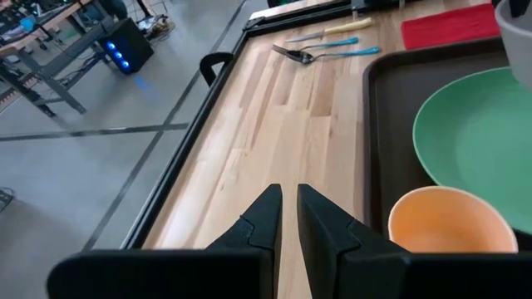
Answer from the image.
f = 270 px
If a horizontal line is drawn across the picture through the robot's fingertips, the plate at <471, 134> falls above it.
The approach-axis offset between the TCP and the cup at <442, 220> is 0.12 metres.
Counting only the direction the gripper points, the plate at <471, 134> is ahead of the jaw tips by 0.25 metres.
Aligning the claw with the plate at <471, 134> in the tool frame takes 0.27 metres right and 0.05 metres down.
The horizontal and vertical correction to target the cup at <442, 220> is 0.16 metres right and 0.10 metres down.
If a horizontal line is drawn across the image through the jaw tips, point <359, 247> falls below it.
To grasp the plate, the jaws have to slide right.
